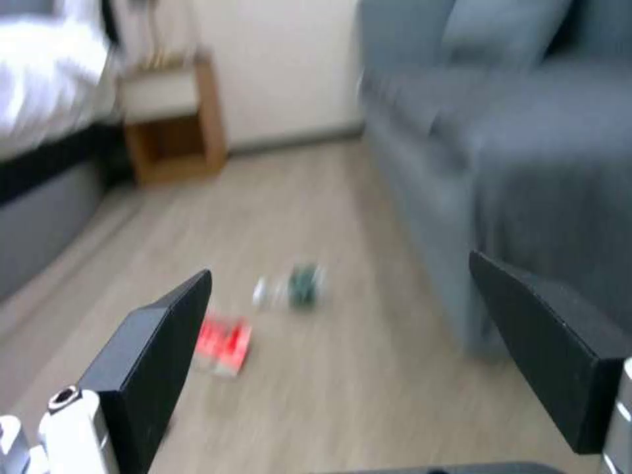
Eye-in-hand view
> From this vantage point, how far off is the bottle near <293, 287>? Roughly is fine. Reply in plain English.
About 0.75 metres.
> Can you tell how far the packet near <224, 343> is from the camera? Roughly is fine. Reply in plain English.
I'd estimate 0.68 metres.
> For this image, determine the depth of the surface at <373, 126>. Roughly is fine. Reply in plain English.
Roughly 1.16 metres from the viewpoint.
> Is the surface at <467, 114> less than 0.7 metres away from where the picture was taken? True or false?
true
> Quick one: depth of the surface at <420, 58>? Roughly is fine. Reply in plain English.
1.64 metres, roughly.
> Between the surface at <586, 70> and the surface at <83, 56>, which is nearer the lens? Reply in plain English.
The surface at <586, 70> is nearer.
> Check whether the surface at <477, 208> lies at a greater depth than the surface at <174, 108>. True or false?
false
